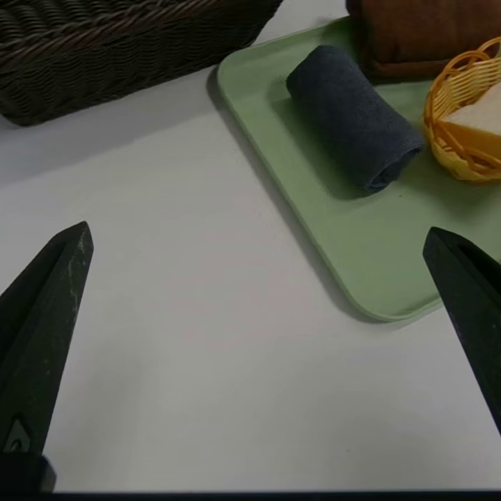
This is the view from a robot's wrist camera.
Hey, how wide's the dark grey towel?
(A) 24 centimetres
(B) 11 centimetres
(C) 5 centimetres
Answer: C
How long would a straight line from the dark grey towel at column 372, row 140 to the small yellow wicker basket at column 474, row 70 be?
(A) 7 centimetres
(B) 20 centimetres
(C) 12 centimetres
(D) 35 centimetres
Answer: C
What is the true length of the dark grey towel, not its size in pixels?
(A) 6 centimetres
(B) 2 centimetres
(C) 3 centimetres
(D) 12 centimetres
Answer: D
